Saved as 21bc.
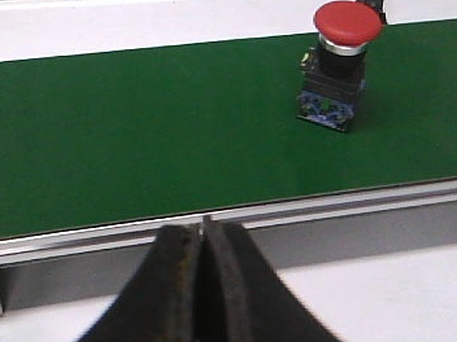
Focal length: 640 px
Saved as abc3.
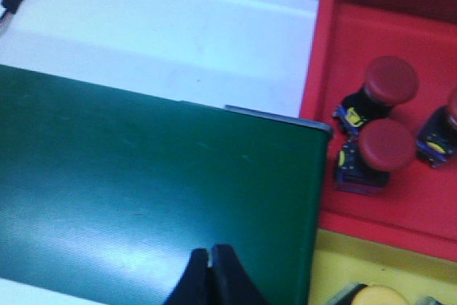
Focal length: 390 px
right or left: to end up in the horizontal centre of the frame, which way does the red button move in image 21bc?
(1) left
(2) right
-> (1)
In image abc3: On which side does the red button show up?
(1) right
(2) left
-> (1)
